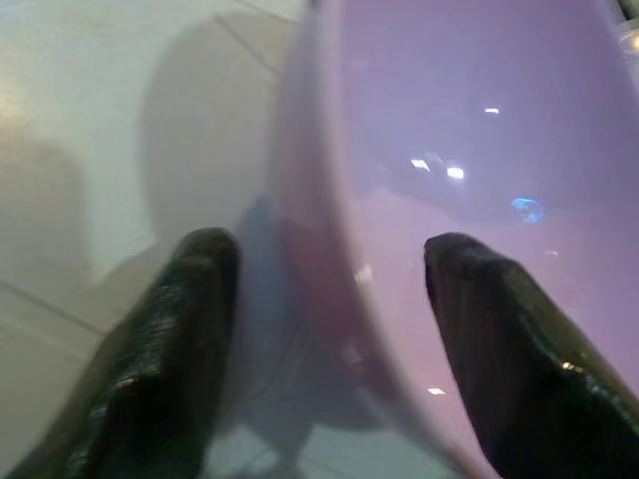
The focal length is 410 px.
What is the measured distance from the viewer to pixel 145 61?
112 millimetres

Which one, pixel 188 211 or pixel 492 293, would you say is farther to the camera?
pixel 188 211

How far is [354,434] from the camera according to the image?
4.52 inches

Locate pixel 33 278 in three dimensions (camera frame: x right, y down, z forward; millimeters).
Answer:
(-61, 10, 85)

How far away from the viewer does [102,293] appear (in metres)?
0.091

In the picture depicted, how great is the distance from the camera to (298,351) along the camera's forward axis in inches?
3.91

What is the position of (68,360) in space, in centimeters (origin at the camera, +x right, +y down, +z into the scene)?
(-5.2, 2.7, 8.3)

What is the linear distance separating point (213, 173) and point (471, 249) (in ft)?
0.233

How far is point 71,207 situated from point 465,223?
13.7 cm

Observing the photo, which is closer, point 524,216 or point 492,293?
point 492,293

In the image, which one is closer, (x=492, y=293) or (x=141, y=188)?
(x=492, y=293)

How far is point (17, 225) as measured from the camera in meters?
0.086

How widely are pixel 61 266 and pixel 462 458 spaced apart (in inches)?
3.74

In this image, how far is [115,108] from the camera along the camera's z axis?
10.4cm

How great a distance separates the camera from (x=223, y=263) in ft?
0.260

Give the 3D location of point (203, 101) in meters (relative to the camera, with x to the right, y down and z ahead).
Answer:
(-0.035, -0.039, 0.119)

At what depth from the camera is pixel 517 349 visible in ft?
0.211

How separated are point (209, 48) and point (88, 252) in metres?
0.072

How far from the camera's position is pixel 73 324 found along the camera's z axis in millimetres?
86

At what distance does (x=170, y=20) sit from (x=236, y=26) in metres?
0.022

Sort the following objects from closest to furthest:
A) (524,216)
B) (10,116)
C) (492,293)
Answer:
(492,293) → (10,116) → (524,216)

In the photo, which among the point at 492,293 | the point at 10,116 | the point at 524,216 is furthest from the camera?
the point at 524,216
